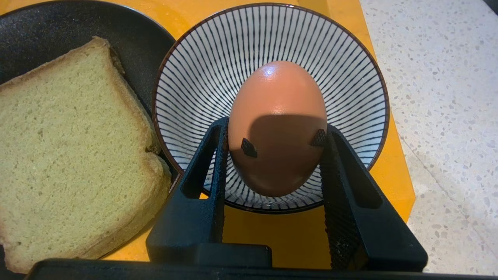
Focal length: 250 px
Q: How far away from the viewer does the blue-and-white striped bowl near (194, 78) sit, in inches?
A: 6 inches from the camera.
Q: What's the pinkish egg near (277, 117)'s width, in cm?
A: Something like 4 centimetres.
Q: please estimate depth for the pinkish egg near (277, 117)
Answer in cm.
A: Around 9 centimetres.
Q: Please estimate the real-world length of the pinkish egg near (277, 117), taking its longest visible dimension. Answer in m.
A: About 0.06 metres.
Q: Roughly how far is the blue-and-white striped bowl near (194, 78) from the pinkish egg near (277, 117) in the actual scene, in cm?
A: approx 7 centimetres
